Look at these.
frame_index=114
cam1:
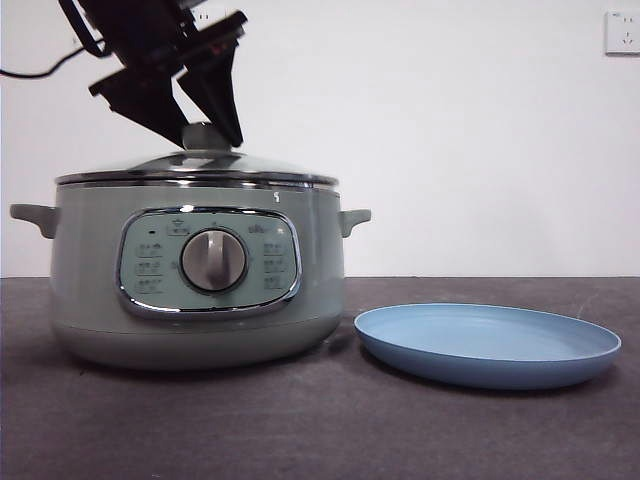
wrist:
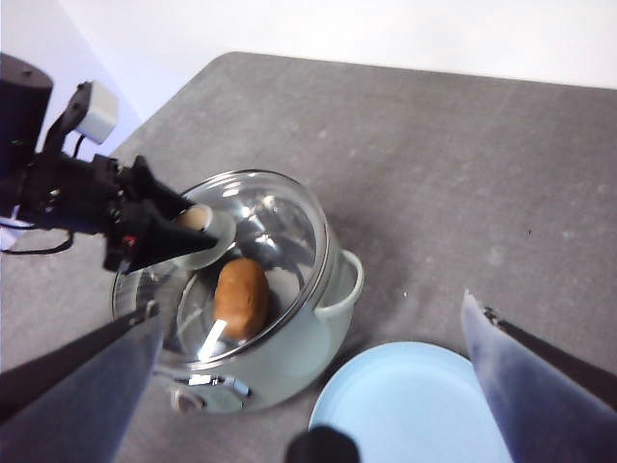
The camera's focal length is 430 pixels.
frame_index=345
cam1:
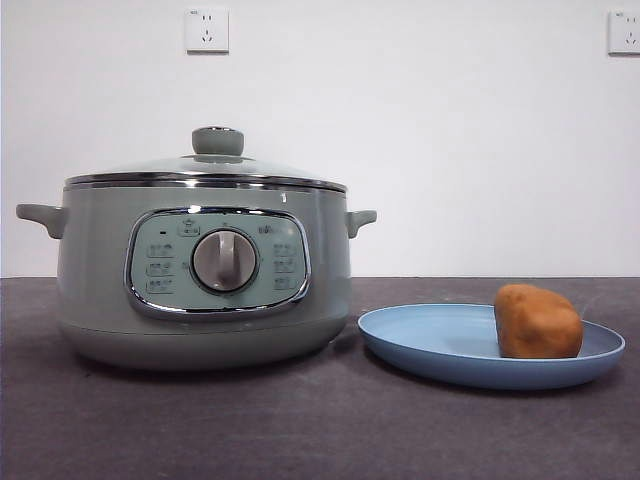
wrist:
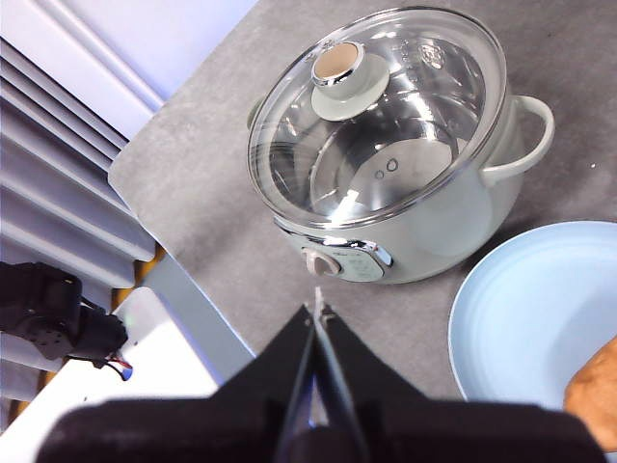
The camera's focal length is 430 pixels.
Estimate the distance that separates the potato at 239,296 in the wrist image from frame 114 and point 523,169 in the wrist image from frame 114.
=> It's about 0.414 meters.
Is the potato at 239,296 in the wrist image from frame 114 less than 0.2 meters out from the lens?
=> no
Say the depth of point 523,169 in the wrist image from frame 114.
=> About 0.591 meters.
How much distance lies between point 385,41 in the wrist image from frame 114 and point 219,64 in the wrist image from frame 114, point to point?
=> Somewhere around 0.422 meters.
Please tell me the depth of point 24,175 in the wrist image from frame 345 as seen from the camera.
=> It's about 1.294 meters away.
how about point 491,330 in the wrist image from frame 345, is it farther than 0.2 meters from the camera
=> yes
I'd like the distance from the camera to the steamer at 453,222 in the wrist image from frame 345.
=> About 0.350 meters from the camera.
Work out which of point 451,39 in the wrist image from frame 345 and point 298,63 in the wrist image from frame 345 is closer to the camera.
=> Point 451,39 in the wrist image from frame 345 is closer to the camera.
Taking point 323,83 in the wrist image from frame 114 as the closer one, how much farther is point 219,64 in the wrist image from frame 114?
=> Around 0.170 meters deeper.
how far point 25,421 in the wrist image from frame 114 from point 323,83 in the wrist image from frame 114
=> My estimate is 0.848 meters.
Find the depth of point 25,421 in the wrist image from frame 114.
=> Maybe 0.074 meters.
